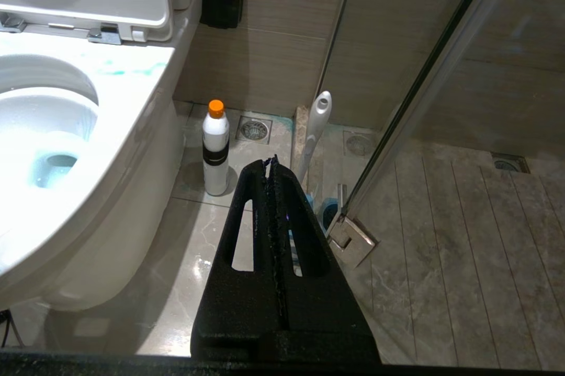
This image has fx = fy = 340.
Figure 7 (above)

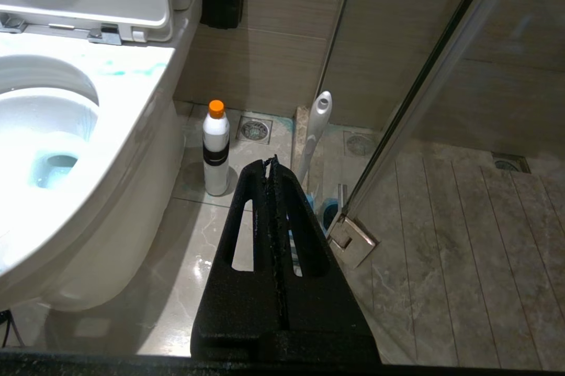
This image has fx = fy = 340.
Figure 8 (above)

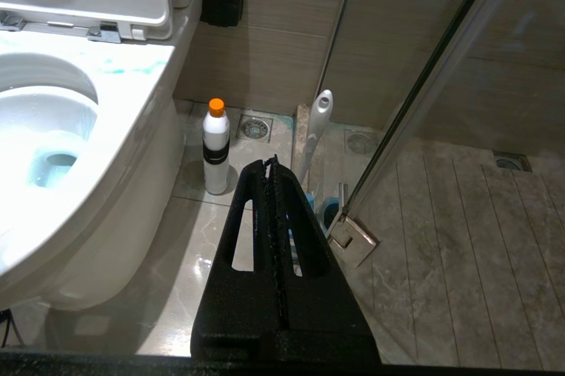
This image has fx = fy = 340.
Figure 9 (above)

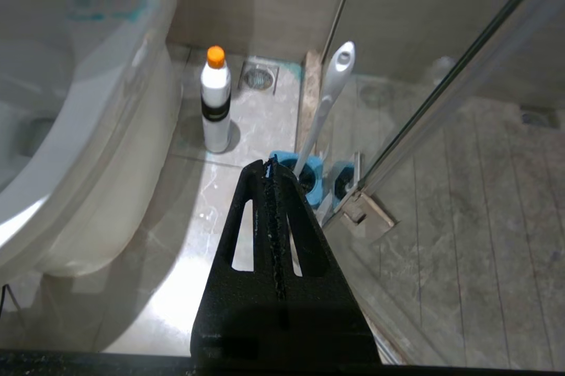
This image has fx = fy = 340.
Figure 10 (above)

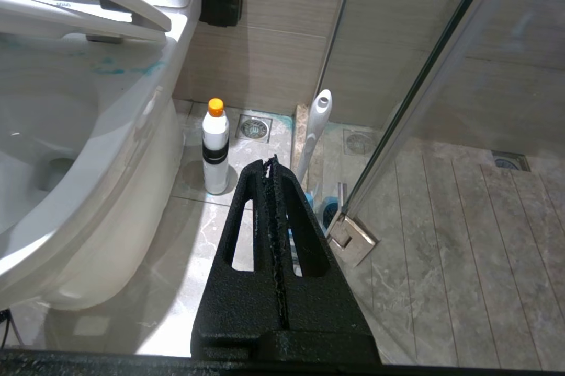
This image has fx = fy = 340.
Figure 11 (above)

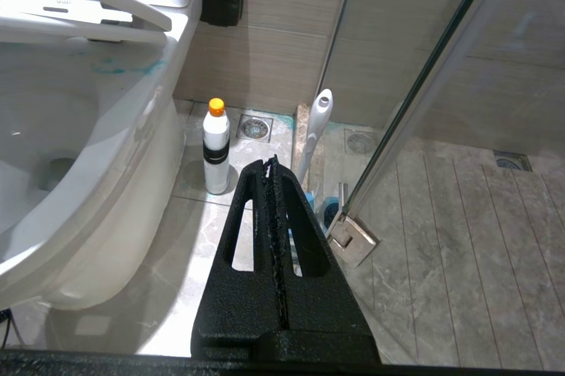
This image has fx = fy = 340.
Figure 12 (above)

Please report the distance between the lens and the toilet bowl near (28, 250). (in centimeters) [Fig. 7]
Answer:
Approximately 36.4cm
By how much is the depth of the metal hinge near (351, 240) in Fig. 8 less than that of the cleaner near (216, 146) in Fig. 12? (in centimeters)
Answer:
23.4cm
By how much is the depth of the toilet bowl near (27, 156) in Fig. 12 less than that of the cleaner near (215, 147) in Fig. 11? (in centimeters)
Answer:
11.0cm
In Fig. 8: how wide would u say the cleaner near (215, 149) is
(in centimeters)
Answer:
Approximately 6.0cm
